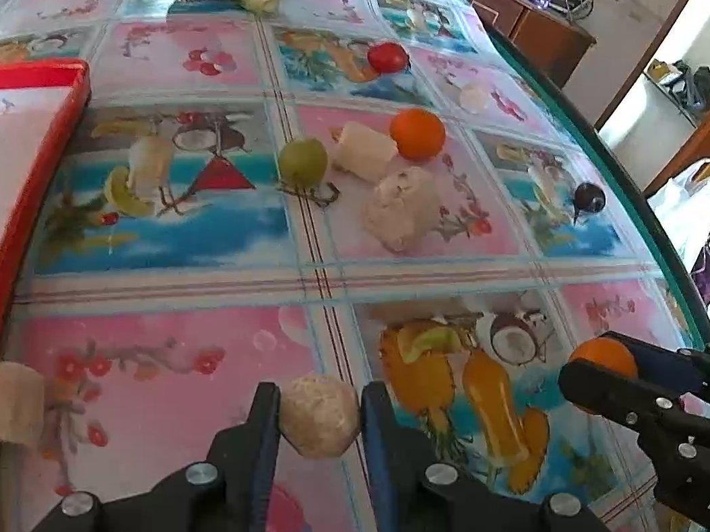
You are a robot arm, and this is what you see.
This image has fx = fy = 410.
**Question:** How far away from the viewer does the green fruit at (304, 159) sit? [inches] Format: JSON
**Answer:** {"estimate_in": 7.9}

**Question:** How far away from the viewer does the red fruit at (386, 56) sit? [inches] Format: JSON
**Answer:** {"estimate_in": 11.8}

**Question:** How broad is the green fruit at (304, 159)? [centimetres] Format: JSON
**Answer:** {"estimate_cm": 2.5}

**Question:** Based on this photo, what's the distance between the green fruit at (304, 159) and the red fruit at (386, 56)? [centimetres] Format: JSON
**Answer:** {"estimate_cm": 17.2}

